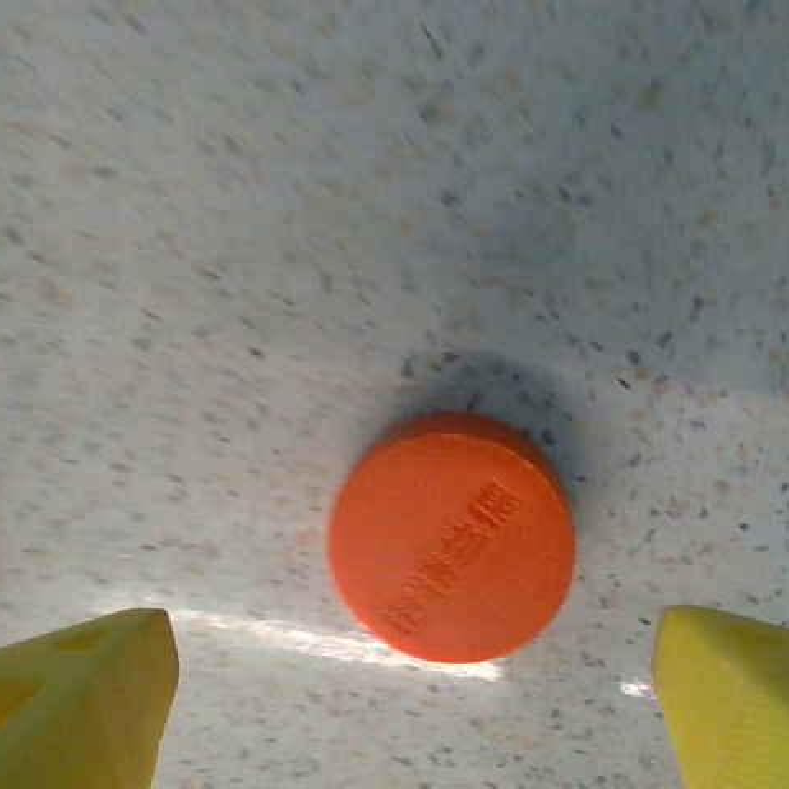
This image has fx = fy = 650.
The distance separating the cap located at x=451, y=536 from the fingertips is 3.7 cm.
